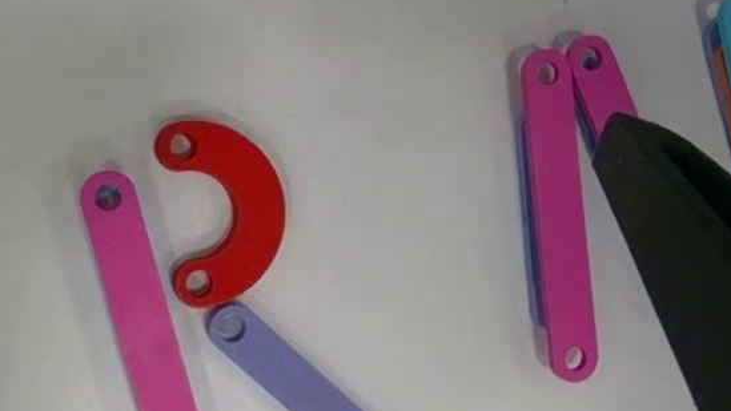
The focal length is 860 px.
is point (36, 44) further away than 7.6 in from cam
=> Yep.
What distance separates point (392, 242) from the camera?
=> It's 0.341 m away.
